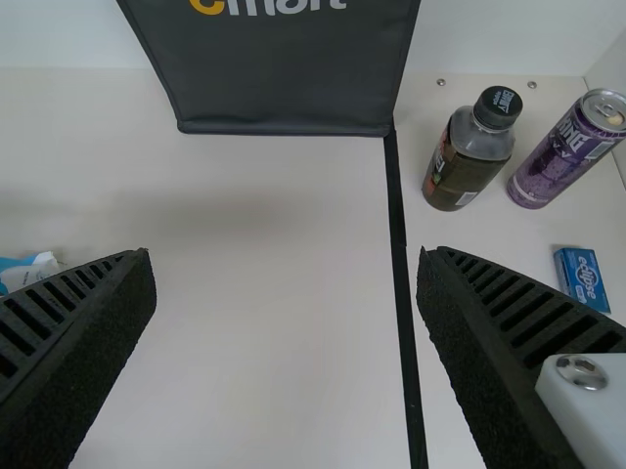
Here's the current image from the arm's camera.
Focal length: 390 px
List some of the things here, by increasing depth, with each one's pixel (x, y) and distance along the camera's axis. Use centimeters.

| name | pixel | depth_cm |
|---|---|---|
| purple soda can | [595, 124] | 36.3 |
| brown plastic bottle | [476, 141] | 38.0 |
| blue and white packet | [16, 275] | 42.2 |
| black emart bag | [236, 66] | 43.4 |
| blue and white packet | [579, 276] | 43.8 |

